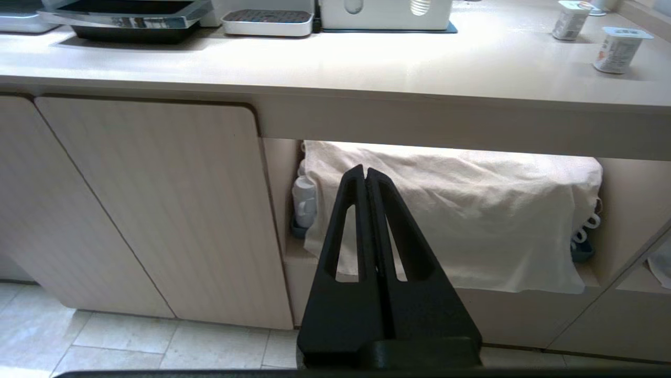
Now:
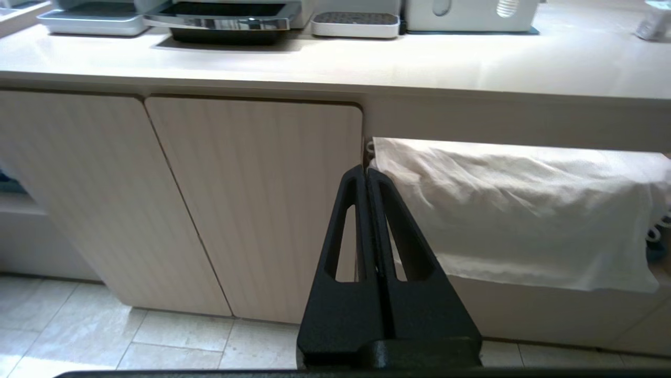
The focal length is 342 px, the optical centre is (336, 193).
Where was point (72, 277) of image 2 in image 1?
[17, 279]
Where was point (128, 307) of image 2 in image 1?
[72, 310]
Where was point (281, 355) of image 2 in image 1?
[222, 357]
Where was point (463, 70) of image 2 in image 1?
[360, 69]
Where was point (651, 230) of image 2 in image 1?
[578, 231]
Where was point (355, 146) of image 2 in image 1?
[252, 148]
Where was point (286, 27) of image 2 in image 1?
[185, 25]
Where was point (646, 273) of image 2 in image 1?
[572, 275]
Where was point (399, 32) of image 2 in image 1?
[312, 30]
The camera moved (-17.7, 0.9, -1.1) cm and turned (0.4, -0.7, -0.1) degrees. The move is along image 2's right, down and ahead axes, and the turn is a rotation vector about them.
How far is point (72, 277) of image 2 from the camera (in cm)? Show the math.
Same point in image 1: (17, 279)
Lens distortion: small
Without the rotation = (17, 279) rotated by (-0.4, 0.7, 0.1) degrees = (24, 280)
Parallax in x = 24 - 72 = -48 px
Pixels from centre = 24 - 336 = -312 px
Depth = (focal length · move right - pixels from centre · move ahead) / parallax = (342 · (-17.7) - (-312) · (-1.1)) / (-48) = (-6053.4 - 343.2) / (-48) = -6396.6 / (-48) = 133.3 cm
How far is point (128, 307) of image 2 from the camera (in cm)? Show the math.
Same point in image 1: (72, 310)
Lens distortion: small
Without the rotation = (72, 310) rotated by (-0.4, 0.7, 0.1) degrees = (78, 311)
Parallax in x = 78 - 128 = -50 px
Pixels from centre = 78 - 336 = -258 px
Depth = (focal length · move right - pixels from centre · move ahead) / parallax = (342 · (-17.7) - (-258) · (-1.1)) / (-50) = (-6053.4 - 283.8) / (-50) = -6337.2 / (-50) = 126.7 cm
